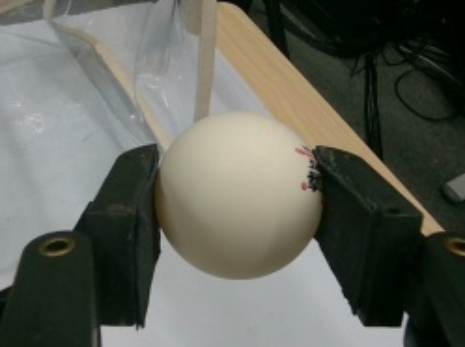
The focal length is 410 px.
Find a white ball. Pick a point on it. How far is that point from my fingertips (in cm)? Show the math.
Where the fingertips would meet: at (235, 178), depth ≈ 11.2 cm
White ball: at (238, 196), depth ≈ 8.4 cm
Forward = object depth − fingertip depth = 8.4 − 11.2 = -2.8 cm
Right of the fingertips ≈ -0.2 cm
Down from the fingertips ≈ 0.2 cm
Distance = √(forward² + right² + down²) = √((-2.8)² + (-0.2)² + 0.2²) = 2.8 cm
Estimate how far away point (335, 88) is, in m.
1.471
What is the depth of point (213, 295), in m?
0.302
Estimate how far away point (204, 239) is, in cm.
8.5
